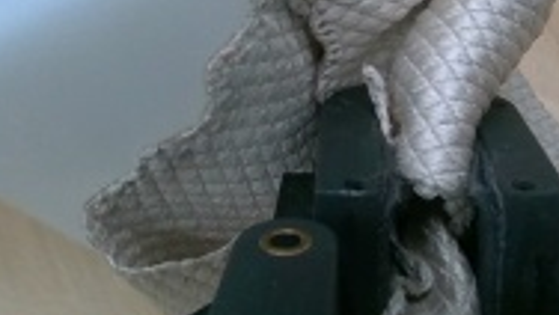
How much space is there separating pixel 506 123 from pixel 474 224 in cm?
1.7

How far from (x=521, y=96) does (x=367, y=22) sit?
3.8cm

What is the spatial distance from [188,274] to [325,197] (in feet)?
0.12

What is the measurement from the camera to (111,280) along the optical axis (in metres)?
0.19

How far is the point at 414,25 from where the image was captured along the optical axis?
9.2 cm

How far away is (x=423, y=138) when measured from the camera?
0.281 ft

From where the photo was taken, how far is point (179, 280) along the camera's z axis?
108mm

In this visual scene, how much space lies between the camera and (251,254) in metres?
0.07

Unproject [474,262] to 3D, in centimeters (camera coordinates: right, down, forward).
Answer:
(2.6, 1.4, 8.4)

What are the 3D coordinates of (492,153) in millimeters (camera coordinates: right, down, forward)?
(28, -1, 82)

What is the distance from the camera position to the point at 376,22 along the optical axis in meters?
0.09

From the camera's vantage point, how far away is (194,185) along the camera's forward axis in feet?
0.31

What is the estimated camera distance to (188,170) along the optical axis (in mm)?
93

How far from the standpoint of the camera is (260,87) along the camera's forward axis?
88 mm

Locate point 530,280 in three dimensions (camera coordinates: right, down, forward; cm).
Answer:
(3.0, 1.5, 7.4)

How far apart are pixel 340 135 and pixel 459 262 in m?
0.02

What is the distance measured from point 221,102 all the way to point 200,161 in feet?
0.03
